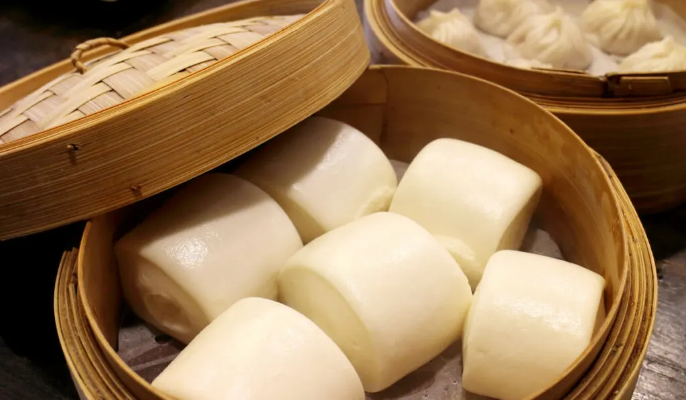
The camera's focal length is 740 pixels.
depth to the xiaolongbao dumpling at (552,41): 42.4 centimeters
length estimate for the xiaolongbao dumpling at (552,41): 4.7 centimeters
